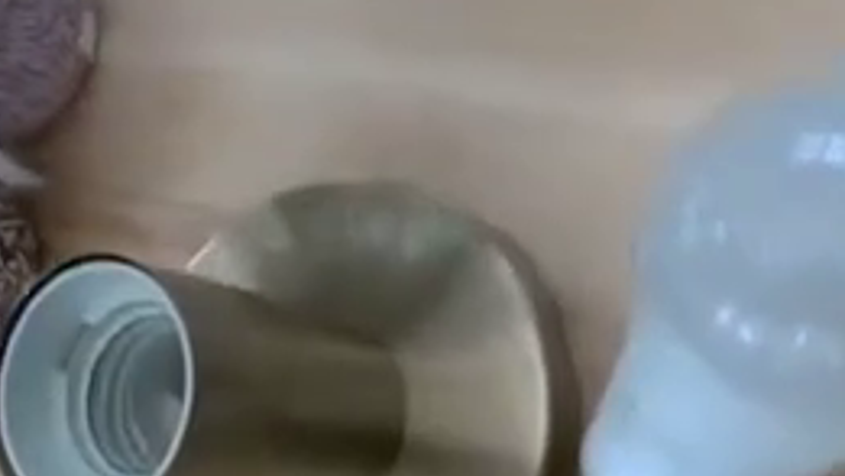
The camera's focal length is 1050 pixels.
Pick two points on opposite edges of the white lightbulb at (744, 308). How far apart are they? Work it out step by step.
True size: about 5.2 cm
Edge pixels: (668, 171), (836, 470)
Apparent size = sqrt((836 - 668)^2 + (470 - 171)^2) = 343 px
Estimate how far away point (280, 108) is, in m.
0.238
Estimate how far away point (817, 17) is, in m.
0.192
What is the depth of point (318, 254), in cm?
20.9
